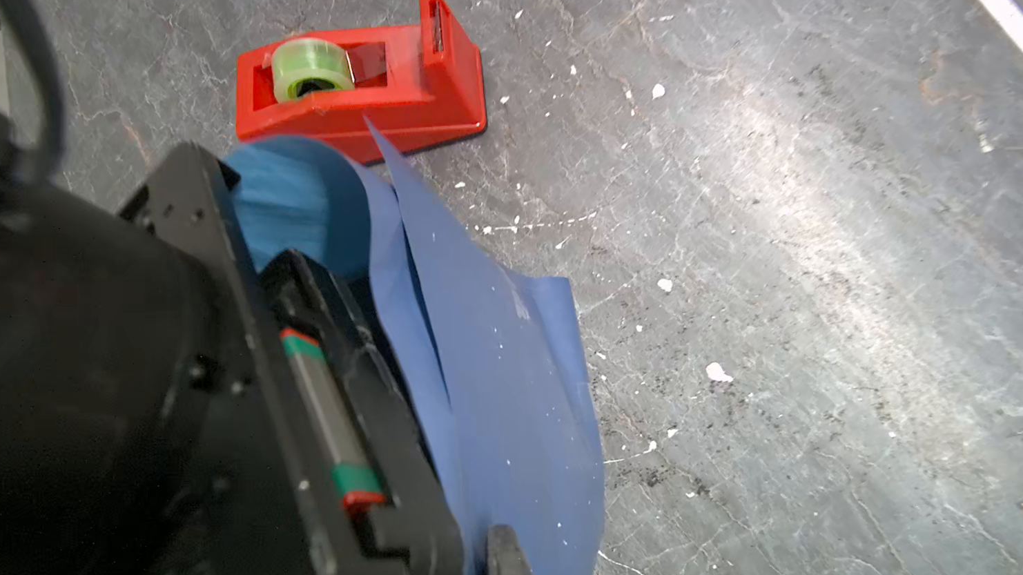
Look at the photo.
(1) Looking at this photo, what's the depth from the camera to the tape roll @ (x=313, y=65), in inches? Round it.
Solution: About 11in.
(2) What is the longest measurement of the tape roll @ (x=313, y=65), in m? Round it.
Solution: Approximately 0.05m.
